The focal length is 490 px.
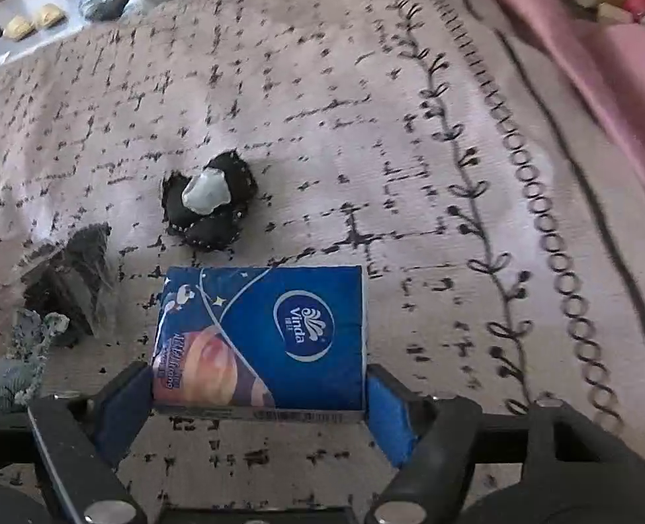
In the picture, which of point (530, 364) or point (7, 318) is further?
point (7, 318)

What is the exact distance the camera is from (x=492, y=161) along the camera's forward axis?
0.24m

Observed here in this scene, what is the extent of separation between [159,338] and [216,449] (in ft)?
0.23

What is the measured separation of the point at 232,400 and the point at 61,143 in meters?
0.31

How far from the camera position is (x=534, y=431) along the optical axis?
79 mm

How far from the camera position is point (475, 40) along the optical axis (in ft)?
0.96

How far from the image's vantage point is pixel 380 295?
215mm

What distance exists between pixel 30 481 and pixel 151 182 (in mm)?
194

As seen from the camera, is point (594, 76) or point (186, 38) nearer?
point (594, 76)

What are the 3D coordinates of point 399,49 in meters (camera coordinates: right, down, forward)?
(0.053, -0.136, 0.297)

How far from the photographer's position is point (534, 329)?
7.41 inches

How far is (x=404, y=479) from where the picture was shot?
67 millimetres

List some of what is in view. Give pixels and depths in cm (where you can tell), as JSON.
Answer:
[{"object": "black cushion", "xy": [210, 208], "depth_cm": 25.3}, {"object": "denim toy", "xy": [12, 380]}, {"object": "blue Vinda tissue pack", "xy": [270, 340], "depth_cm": 13.8}]

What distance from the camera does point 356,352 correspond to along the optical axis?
0.13 metres

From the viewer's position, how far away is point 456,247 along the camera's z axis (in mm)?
221

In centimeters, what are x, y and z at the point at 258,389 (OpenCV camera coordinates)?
(-1.7, 3.5, 13.1)

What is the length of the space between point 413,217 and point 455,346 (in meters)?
0.07

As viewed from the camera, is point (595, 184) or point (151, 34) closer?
point (595, 184)
